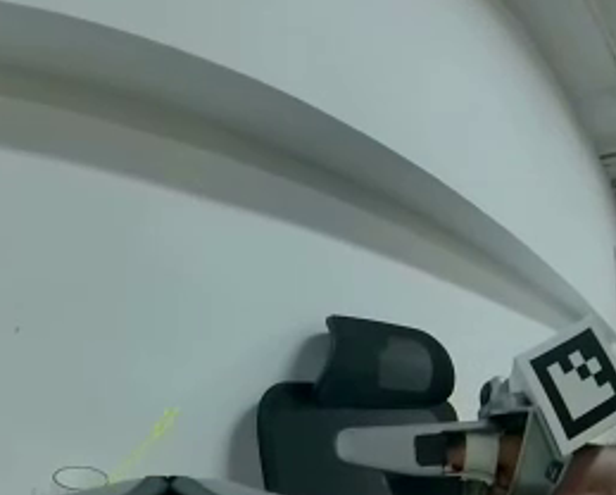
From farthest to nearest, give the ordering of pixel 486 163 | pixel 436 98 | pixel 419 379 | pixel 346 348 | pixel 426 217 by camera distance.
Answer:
pixel 426 217 → pixel 486 163 → pixel 436 98 → pixel 419 379 → pixel 346 348

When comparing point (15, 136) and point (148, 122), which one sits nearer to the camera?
point (15, 136)

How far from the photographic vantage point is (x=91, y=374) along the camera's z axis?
0.451 metres

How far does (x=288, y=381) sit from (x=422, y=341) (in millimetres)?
332

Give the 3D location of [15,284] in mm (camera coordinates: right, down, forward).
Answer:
(-416, 44, 400)

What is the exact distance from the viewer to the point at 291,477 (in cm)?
56.7

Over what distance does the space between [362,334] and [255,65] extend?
20.52 inches

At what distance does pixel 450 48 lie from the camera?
2.943 feet

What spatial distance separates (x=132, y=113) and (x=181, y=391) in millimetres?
507

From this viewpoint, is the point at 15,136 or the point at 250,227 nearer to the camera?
the point at 15,136

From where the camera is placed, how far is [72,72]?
0.490 metres

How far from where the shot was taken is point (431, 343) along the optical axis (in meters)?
0.811

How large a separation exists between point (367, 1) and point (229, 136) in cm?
42.1

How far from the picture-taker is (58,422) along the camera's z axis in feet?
1.314

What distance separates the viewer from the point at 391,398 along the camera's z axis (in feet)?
2.388

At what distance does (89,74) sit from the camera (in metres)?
0.504

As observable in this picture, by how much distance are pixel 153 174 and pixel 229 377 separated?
0.389m

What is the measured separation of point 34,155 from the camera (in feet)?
1.487

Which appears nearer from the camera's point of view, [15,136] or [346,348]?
[15,136]

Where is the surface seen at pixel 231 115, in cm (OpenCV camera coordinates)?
(-12.9, -24.9, 65.7)

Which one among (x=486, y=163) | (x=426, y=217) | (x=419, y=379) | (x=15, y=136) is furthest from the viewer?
(x=426, y=217)

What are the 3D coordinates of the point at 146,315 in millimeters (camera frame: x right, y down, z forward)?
(-255, 108, 528)

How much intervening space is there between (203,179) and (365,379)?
0.484m
